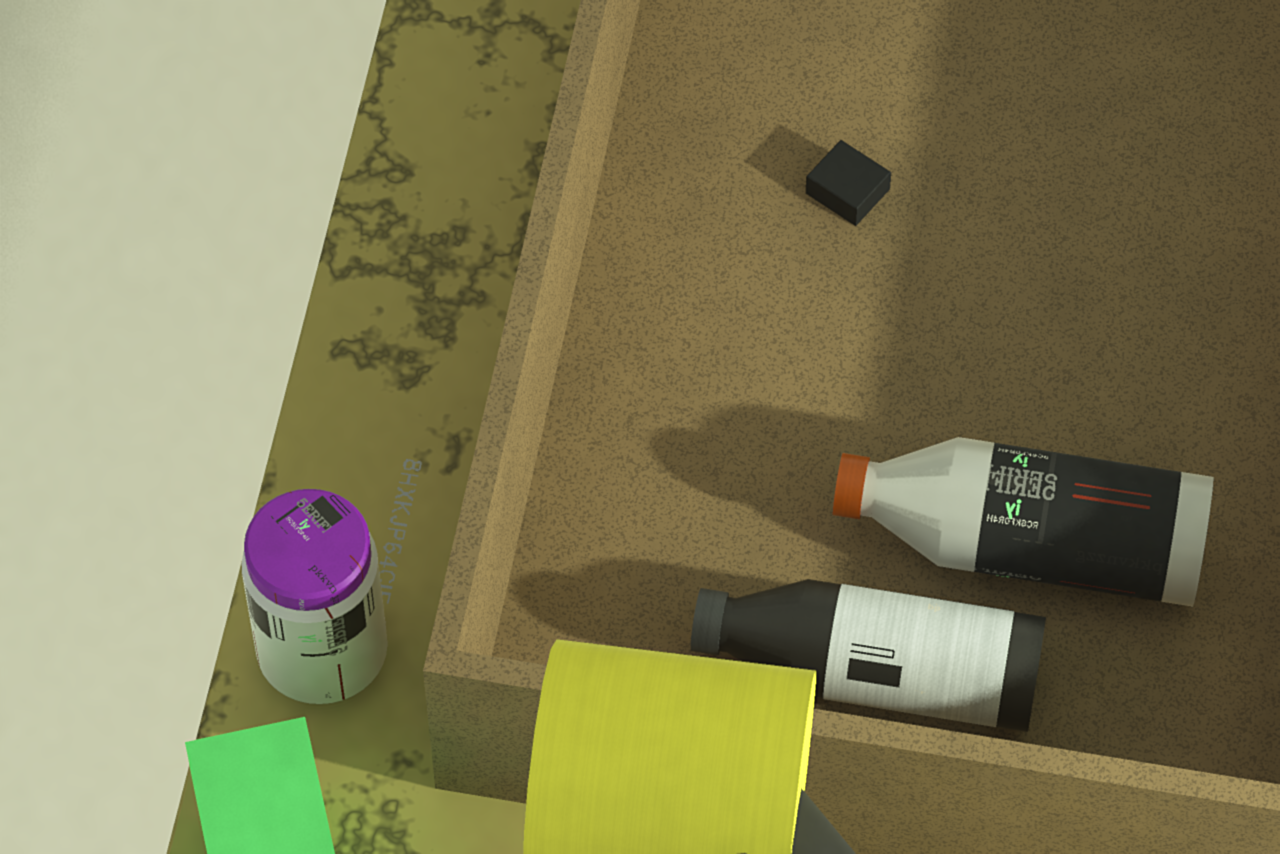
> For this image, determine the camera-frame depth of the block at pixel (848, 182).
Depth: 7.1 ft.
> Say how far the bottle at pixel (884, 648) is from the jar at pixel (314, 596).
Roughly 0.9 ft.
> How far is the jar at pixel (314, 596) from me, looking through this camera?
Looks like 6.4 ft.
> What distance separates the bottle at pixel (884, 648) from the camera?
About 6.6 ft.
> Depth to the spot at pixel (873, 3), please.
That's 7.4 ft.
